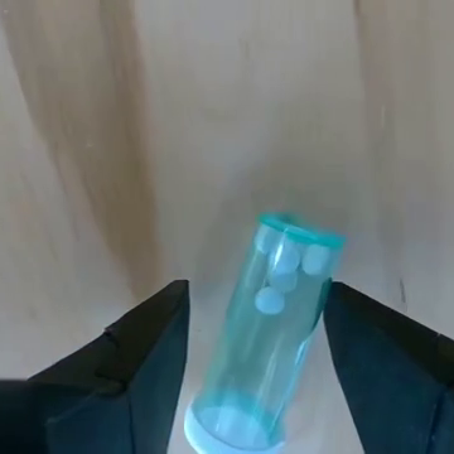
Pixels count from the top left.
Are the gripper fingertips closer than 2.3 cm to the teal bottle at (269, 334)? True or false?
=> true
